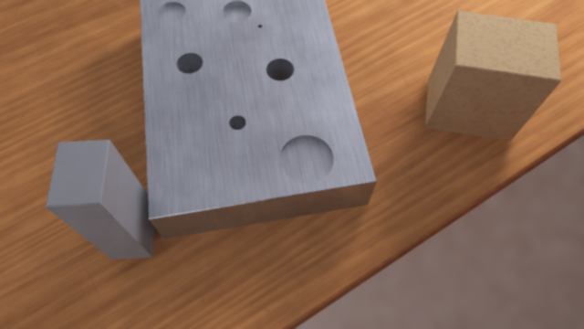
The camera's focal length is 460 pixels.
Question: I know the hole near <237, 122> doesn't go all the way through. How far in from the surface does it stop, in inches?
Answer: 0.7

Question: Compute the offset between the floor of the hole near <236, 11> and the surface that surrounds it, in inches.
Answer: 0.2

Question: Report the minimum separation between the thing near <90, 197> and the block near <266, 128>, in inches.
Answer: 0.2

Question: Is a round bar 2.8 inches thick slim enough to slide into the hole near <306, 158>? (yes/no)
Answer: no

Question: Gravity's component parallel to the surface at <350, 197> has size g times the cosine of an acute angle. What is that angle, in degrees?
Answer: 0

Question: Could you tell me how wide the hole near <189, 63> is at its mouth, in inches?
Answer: 0.9

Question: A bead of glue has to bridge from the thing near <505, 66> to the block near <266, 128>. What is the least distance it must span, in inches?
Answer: 2.7

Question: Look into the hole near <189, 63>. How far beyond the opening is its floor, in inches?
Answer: 0.8

